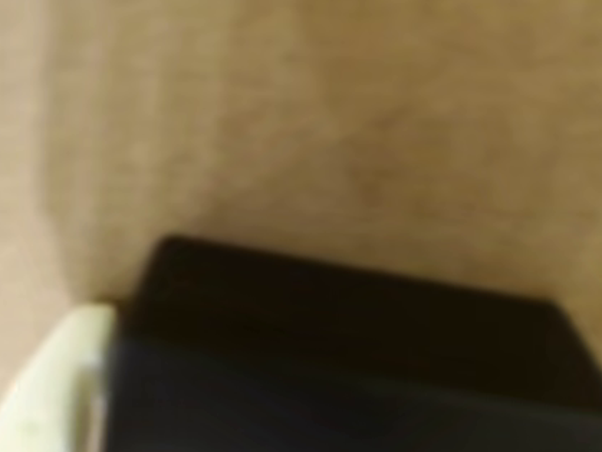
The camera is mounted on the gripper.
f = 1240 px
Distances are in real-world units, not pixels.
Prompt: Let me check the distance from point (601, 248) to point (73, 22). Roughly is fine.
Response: That's roughly 5 cm.

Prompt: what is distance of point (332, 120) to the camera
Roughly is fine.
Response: Point (332, 120) sits about 9 cm away.

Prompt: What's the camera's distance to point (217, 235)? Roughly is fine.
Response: It's about 10 cm away.

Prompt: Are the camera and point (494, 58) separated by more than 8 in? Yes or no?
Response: no

